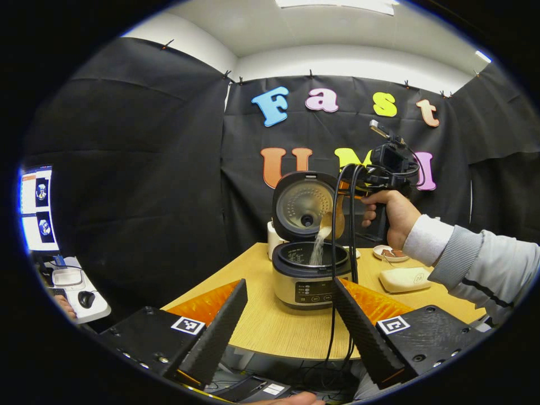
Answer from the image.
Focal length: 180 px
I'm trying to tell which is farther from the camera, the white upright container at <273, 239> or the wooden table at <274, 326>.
white upright container
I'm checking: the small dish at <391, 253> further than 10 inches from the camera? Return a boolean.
true
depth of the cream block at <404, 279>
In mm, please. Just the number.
371
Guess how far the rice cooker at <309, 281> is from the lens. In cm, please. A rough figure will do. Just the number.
34
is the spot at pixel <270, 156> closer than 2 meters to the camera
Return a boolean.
true
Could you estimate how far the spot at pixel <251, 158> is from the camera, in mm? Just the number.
1081
